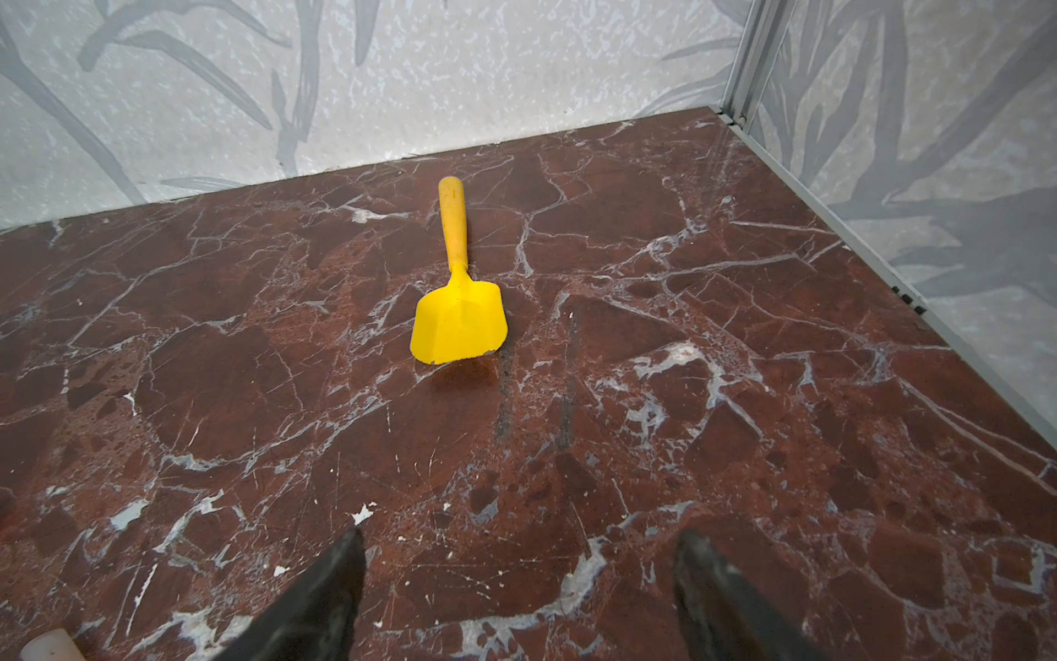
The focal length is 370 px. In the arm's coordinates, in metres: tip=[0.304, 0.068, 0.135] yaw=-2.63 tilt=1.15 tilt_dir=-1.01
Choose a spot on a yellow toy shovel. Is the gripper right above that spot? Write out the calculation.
Yellow toy shovel: at (457, 320)
Where the gripper would land: (540, 601)
Error right in the picture ≈ -0.054 m
Error up in the picture ≈ 0.171 m
Picture right, in the arm's axes = (cos(yaw), sin(yaw)) = (cos(-2.63), sin(-2.63)) = (-0.872, -0.490)
Picture up, in the arm's axes = (-sin(yaw), cos(yaw)) = (0.490, -0.872)
Move = error right * picture right + error up * picture up = -0.054 * (-0.872, -0.490) + 0.171 * (0.490, -0.872) = (0.131, -0.123) m
Goal = tip + move = (0.304, 0.068) + (0.131, -0.123) = (0.435, -0.055) m
Distance to move = sqrt(0.131^2 + (-0.123)^2) = 0.180 m
Lined up (within 0.02 m)? 0.180 >= 0.02, so no
